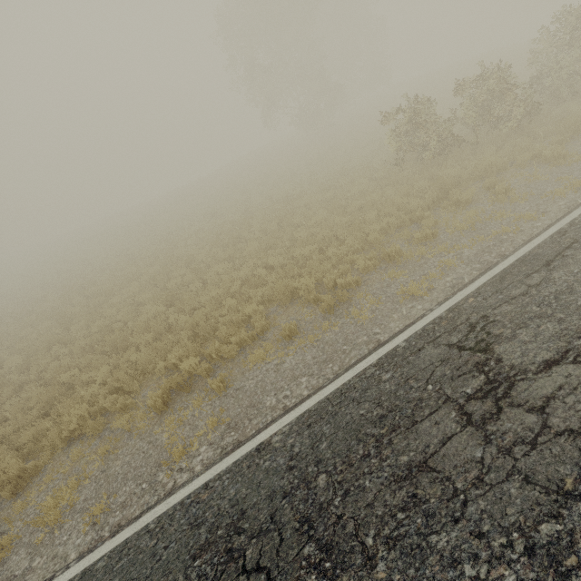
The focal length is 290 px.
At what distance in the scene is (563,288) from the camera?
4914mm

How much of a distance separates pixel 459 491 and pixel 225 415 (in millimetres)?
4047

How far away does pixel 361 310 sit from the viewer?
22.0 ft

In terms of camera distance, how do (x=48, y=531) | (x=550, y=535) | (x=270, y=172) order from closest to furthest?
(x=550, y=535) → (x=48, y=531) → (x=270, y=172)

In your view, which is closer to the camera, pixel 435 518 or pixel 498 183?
pixel 435 518

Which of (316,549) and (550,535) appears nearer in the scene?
(550,535)

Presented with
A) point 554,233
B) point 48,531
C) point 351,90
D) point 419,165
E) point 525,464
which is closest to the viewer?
point 525,464

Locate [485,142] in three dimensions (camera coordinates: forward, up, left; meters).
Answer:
(11.97, 6.08, -8.02)

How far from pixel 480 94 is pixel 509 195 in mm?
5909

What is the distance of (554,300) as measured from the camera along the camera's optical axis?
4.79 m

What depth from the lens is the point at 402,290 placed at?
259 inches

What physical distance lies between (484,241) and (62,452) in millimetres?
11112

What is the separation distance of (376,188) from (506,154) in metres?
4.64

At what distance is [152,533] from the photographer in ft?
13.9

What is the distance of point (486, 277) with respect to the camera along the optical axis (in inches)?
231

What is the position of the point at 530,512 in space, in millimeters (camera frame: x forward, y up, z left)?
(2908, -2222, -2404)

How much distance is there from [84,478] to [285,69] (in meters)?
34.4

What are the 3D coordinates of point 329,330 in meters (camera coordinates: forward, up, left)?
(6.59, -0.92, -0.87)

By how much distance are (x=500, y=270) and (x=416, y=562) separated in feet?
17.2

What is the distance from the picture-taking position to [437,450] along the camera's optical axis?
12.0 feet

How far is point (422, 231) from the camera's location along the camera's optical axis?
26.0 feet

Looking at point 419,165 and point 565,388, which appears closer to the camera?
point 565,388
